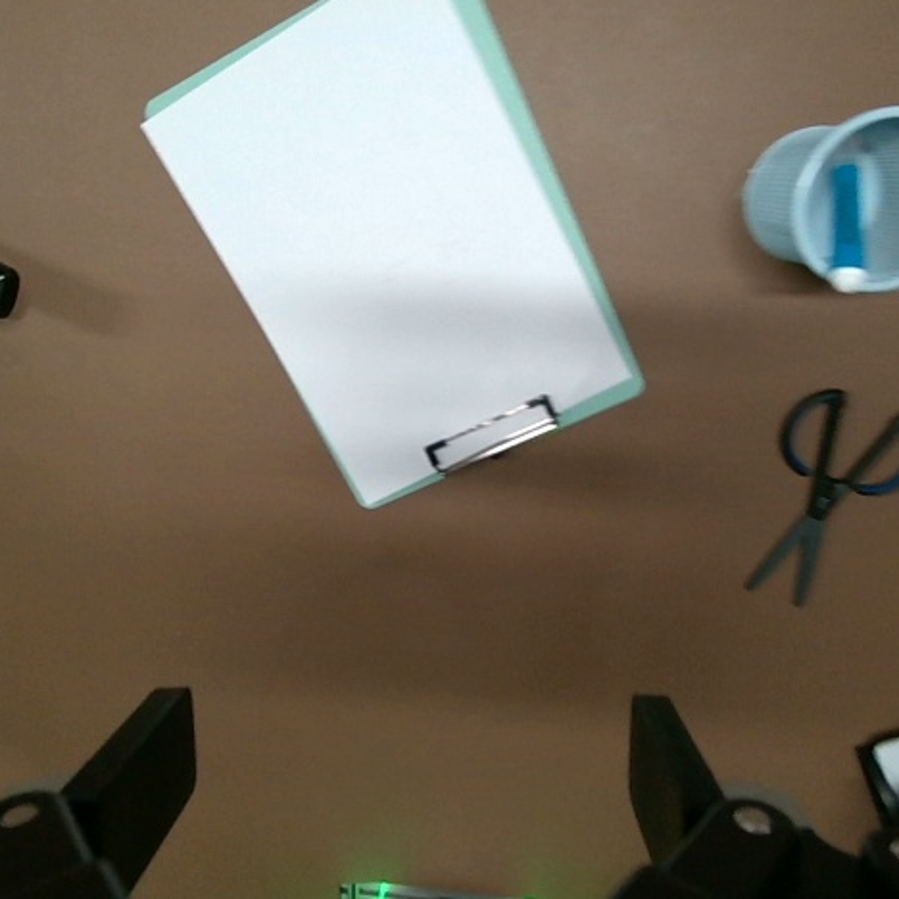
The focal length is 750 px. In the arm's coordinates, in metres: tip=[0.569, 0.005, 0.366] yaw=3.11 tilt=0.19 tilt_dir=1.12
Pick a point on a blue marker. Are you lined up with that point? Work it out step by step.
Blue marker: pixel (850, 273)
Going straight down, the gripper lands at: (487, 377)
Error right in the picture ~ 0.187 m
Error up in the picture ~ 0.078 m
Picture right, in the arm's axes = (cos(yaw), sin(yaw)) = (cos(3.11), sin(3.11)) = (-1.000, 0.032)
Picture up, in the arm's axes = (-sin(yaw), cos(yaw)) = (-0.032, -1.000)
Move = error right * picture right + error up * picture up = 0.187 * (-1.000, 0.032) + 0.078 * (-0.032, -1.000) = (-0.189, -0.072) m
New position = tip + move = (0.569, 0.005) + (-0.189, -0.072) = (0.380, -0.067) m
Length of the move = sqrt((-0.189)**2 + (-0.072)**2) = 0.202 m
Lined up (within 0.02 m)? 0.202 >= 0.02, so no
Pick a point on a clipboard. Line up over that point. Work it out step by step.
Clipboard: pixel (358, 160)
Going straight down, the gripper lands at: (487, 377)
Error right in the picture ~ -0.083 m
Error up in the picture ~ 0.142 m
Picture right, in the arm's axes = (cos(yaw), sin(yaw)) = (cos(3.11), sin(3.11)) = (-1.000, 0.032)
Picture up, in the arm's axes = (-sin(yaw), cos(yaw)) = (-0.032, -1.000)
Move = error right * picture right + error up * picture up = -0.083 * (-1.000, 0.032) + 0.142 * (-0.032, -1.000) = (0.078, -0.145) m
New position = tip + move = (0.569, 0.005) + (0.078, -0.145) = (0.647, -0.140) m
Length of the move = sqrt(0.078**2 + (-0.145)**2) = 0.165 m
Lined up to begin with (within 0.02 m)? 0.165 >= 0.02, so no
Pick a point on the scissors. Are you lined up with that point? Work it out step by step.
Scissors: pixel (828, 486)
Going straight down, the gripper lands at: (487, 377)
Error right in the picture ~ 0.241 m
Error up in the picture ~ -0.077 m
Picture right, in the arm's axes = (cos(yaw), sin(yaw)) = (cos(3.11), sin(3.11)) = (-1.000, 0.032)
Picture up, in the arm's axes = (-sin(yaw), cos(yaw)) = (-0.032, -1.000)
Move = error right * picture right + error up * picture up = 0.241 * (-1.000, 0.032) + (-0.077) * (-0.032, -1.000) = (-0.239, 0.085) m
New position = tip + move = (0.569, 0.005) + (-0.239, 0.085) = (0.330, 0.090) m
Length of the move = sqrt((-0.239)**2 + 0.085**2) = 0.254 m
Lined up (within 0.02 m)? 0.254 >= 0.02, so no
